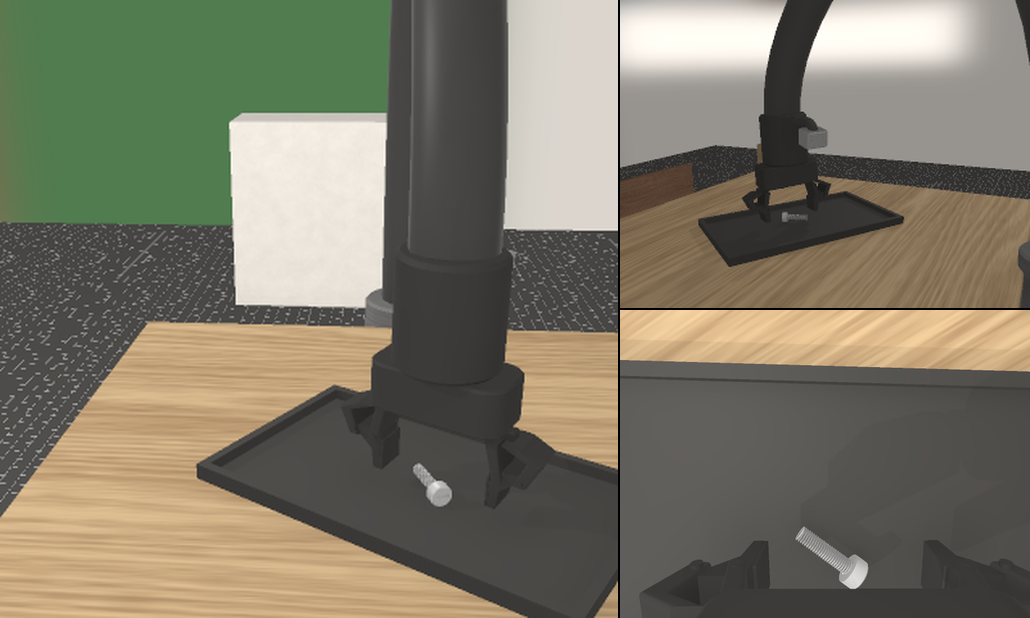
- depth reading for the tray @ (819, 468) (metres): 0.130
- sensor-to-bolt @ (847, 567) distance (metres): 0.127
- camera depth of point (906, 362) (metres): 0.124
